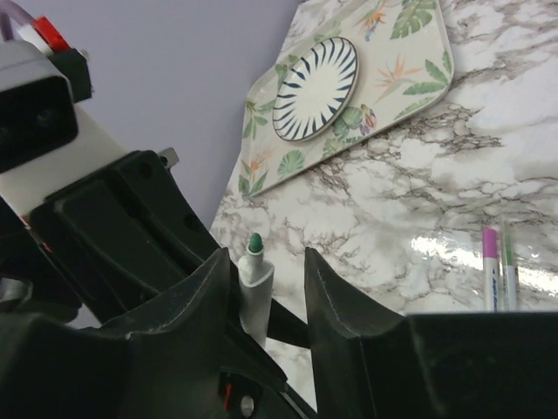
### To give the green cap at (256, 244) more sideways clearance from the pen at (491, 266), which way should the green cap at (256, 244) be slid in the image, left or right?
left

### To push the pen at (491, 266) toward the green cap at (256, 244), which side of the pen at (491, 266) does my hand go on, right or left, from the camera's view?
right

